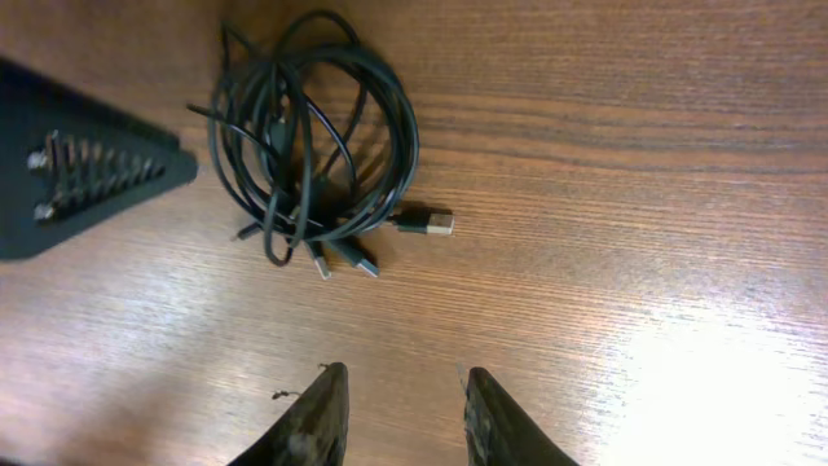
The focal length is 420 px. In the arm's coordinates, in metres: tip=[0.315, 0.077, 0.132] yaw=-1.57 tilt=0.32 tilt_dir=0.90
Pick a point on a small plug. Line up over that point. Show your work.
Small plug: pixel (415, 220)
Where the gripper would land: (477, 238)
Error right in the picture ≈ -0.034 m
Error up in the picture ≈ 0.009 m
Picture right, in the arm's axes = (cos(yaw), sin(yaw)) = (cos(-1.57), sin(-1.57)) = (0.001, -1.000)
Picture up, in the arm's axes = (-sin(yaw), cos(yaw)) = (1.000, 0.001)
Move = error right × picture right + error up × picture up = -0.034 × (0.001, -1.000) + 0.009 × (1.000, 0.001) = (0.009, 0.034) m
Target = tip + move = (0.315, 0.077) + (0.009, 0.034) = (0.324, 0.111) m
Distance to move = √(0.009² + 0.034²) = 0.035 m
Lined up to begin with (within 0.02 m)? 0.035 ≥ 0.02, so no
